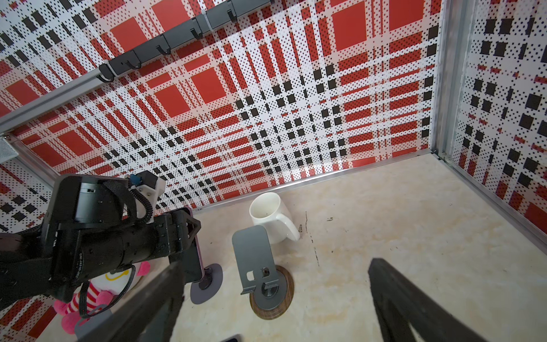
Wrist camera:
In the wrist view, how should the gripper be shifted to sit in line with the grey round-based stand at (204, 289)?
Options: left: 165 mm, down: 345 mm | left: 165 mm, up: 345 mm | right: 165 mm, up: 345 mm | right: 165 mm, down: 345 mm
left: 165 mm, down: 345 mm
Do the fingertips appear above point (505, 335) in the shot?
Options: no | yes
yes
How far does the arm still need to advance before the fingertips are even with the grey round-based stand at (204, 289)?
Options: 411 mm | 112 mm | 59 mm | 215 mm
215 mm
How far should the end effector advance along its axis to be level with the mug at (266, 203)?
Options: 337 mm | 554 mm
337 mm
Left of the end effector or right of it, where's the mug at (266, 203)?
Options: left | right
left
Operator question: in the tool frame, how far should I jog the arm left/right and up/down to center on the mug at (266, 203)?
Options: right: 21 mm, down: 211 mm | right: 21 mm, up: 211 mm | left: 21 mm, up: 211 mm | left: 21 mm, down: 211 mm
left: 21 mm, down: 211 mm
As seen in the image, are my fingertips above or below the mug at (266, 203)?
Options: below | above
below
